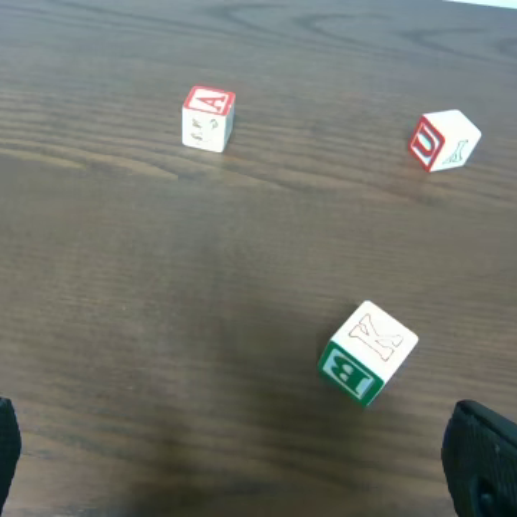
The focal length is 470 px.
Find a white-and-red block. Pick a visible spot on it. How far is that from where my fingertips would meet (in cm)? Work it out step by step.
Where the fingertips would meet: at (222, 424), depth: about 9.5 cm
White-and-red block: at (445, 137), depth: about 31.0 cm
Forward = object depth - fingertip depth = 31.0 - 9.5 = 21.5 cm
Right of the fingertips: about 14.7 cm
Down from the fingertips: about -11.5 cm
Straight-line distance = sqrt(forward^2 + right^2 + down^2) = sqrt(21.5^2 + 14.7^2 + (-11.5)^2) = 28.5 cm
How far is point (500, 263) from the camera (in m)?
0.28
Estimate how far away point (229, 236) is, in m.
0.28
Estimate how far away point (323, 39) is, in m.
0.45
